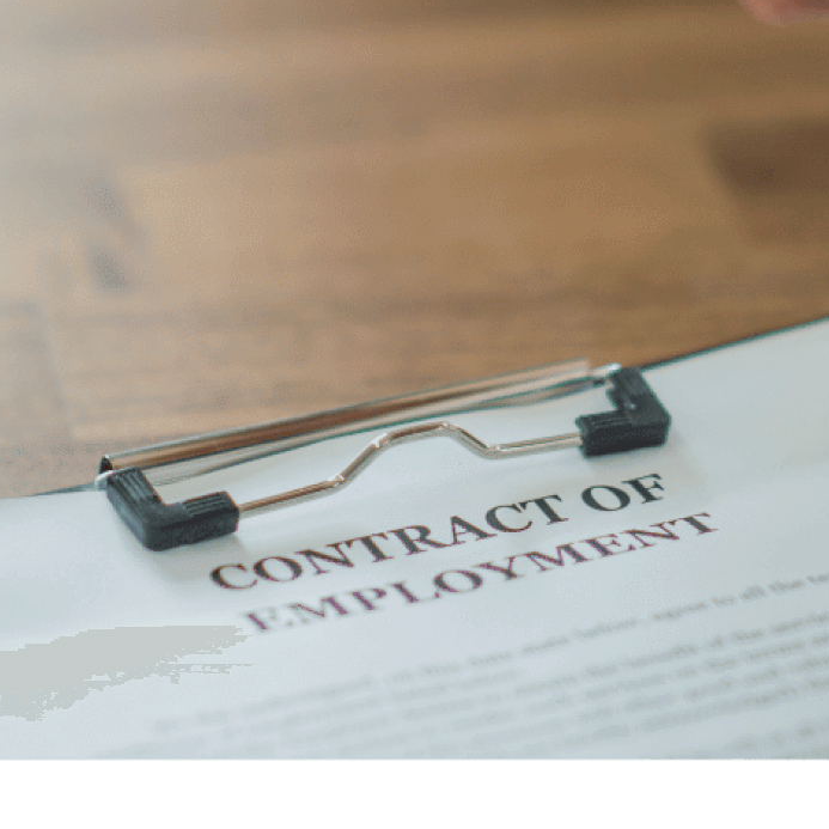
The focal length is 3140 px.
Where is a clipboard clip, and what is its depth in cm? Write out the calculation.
Location: (304, 430)
Endpoints: (105, 499), (652, 392)
Span in pixels = √((652 - 105)² + (499 - 392)²) = 557 px
Physical span ≈ 9.5 cm
Depth = focal length · physical span / span in pixels = 3140 · 9.5 / 557 = 53.6 cm
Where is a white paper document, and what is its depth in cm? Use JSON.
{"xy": [597, 591], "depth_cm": 49.8}
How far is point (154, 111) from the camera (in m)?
0.72
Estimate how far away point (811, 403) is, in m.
0.55
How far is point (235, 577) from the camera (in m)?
0.50
